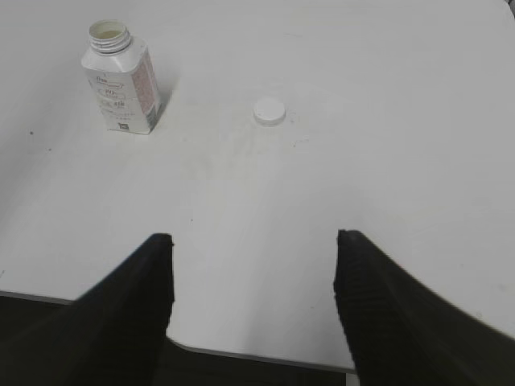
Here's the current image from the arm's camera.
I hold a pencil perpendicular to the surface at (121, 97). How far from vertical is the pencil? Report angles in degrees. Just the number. 89
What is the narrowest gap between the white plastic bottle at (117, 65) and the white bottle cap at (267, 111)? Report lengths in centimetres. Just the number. 11
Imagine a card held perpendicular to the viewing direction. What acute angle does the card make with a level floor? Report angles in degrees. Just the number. 34
